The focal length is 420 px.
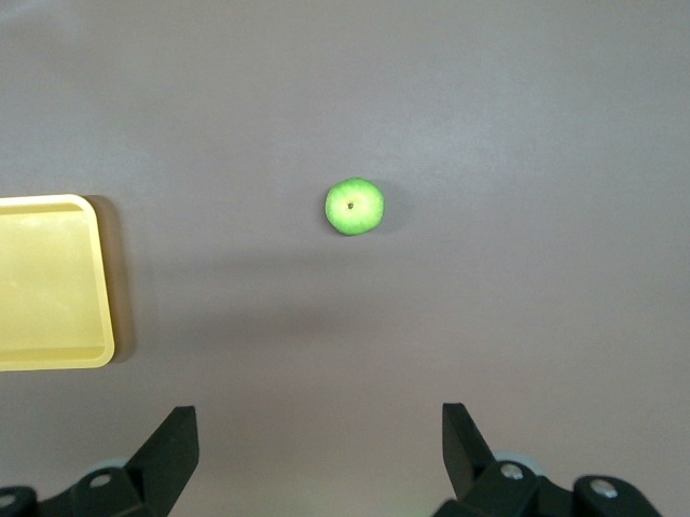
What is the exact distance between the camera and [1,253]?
64.2 centimetres

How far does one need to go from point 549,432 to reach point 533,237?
0.305 meters

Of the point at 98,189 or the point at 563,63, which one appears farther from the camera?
the point at 98,189

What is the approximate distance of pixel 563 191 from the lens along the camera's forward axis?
1.897 ft

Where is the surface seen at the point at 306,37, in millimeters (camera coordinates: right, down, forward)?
(-56, -305, 566)

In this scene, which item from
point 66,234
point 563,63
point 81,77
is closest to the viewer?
point 563,63

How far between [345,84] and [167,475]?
21.51 inches

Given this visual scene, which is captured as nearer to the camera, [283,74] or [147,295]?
[283,74]

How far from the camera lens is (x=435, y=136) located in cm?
57.7

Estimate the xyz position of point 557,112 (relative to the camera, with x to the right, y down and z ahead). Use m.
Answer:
(0.285, -0.201, 0.562)

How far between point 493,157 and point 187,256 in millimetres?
467

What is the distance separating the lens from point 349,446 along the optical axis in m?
0.660

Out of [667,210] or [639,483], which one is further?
[639,483]

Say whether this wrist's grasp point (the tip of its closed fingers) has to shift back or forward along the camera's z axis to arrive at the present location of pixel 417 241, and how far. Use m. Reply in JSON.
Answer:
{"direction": "forward", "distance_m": 0.439}

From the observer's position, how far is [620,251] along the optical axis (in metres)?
0.587

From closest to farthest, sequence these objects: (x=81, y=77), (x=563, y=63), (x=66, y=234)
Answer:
(x=563, y=63) < (x=81, y=77) < (x=66, y=234)

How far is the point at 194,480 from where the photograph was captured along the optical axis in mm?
688

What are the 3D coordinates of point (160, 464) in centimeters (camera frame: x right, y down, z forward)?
(-5.4, 5.9, 11.9)

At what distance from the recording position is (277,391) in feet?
2.139

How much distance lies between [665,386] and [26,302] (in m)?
0.989

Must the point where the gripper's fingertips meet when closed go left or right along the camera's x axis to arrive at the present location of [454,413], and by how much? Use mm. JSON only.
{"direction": "right", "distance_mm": 47}

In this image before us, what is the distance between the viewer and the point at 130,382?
665mm

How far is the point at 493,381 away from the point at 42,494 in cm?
77.8

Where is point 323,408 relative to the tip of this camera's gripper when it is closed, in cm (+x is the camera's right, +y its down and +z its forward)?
(-2.6, 17.3, 48.8)

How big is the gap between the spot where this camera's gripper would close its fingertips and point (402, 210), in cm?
46.1

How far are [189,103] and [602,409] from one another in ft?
2.490

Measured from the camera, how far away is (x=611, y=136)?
0.562 meters
